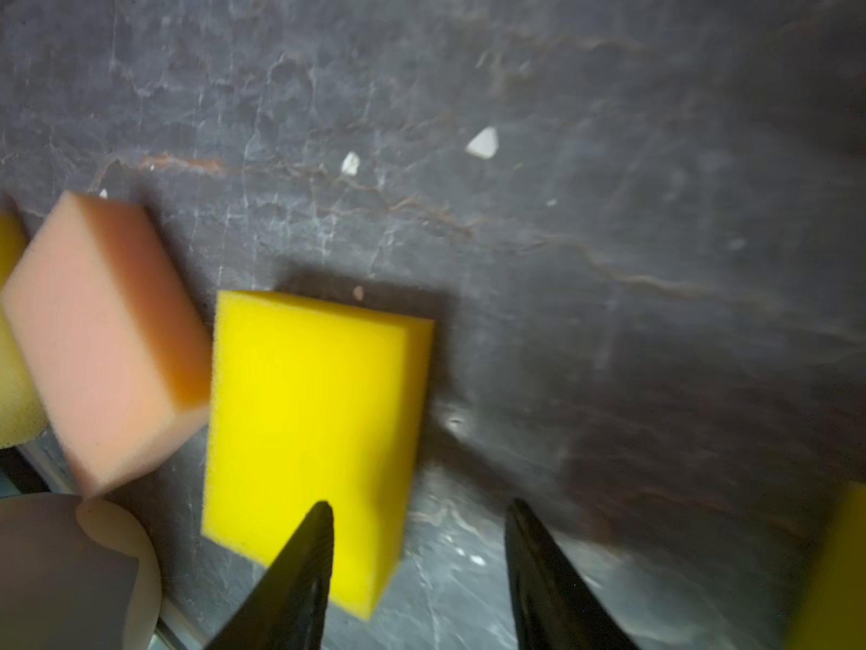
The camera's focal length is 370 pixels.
1. Where does the pale pink sponge sit, left or right, with respect to the gripper?
A. left B. right
A
2. wrist cam: the pale pink sponge above or below the jaws' center line, how far
1.9 cm up
3. Give the along-axis distance from the fingertip plane to the pale pink sponge.
A. 14.0 cm B. 30.6 cm C. 6.4 cm
C
